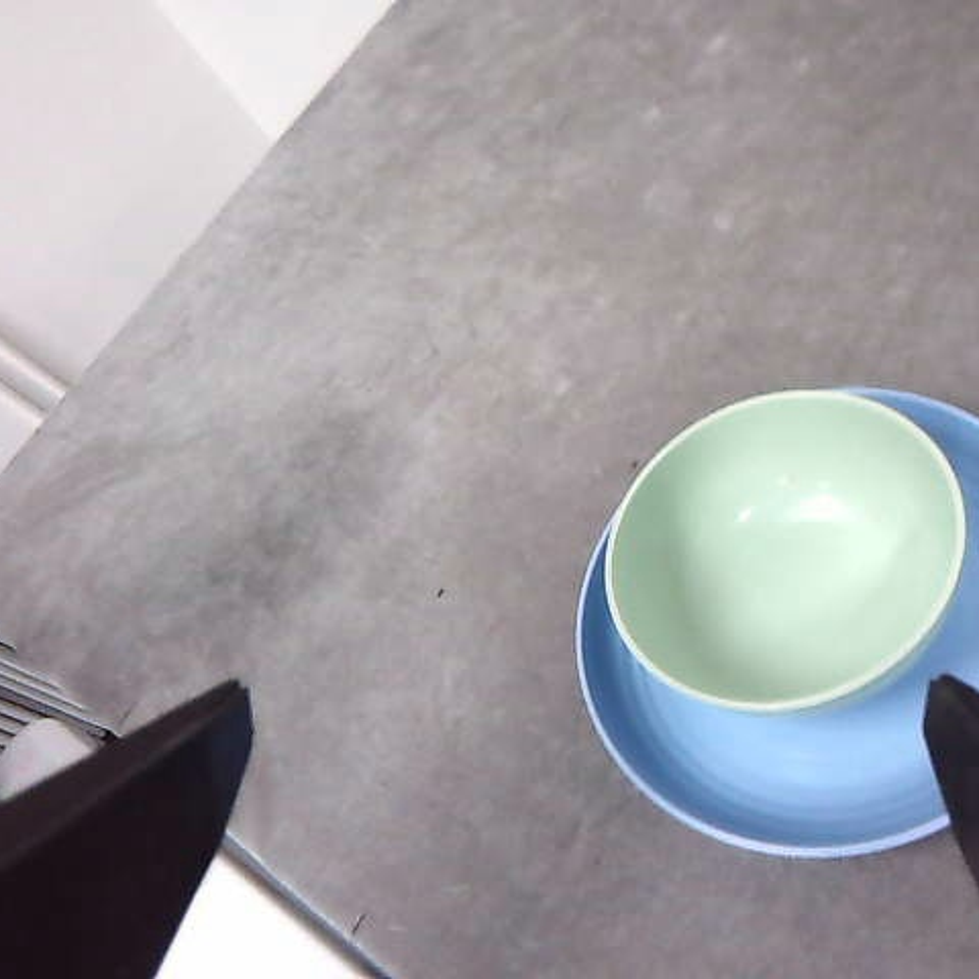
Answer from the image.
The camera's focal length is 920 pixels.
* **in-plane offset from the tool axis to the blue plate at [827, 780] (centimeters; use signs: + is right and up):** [9, -15]
* **the green bowl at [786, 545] offset from gripper (L/R) (centimeters; positive means right):** 9
* **the blue plate approach depth from fingertips (centimeters):** 18
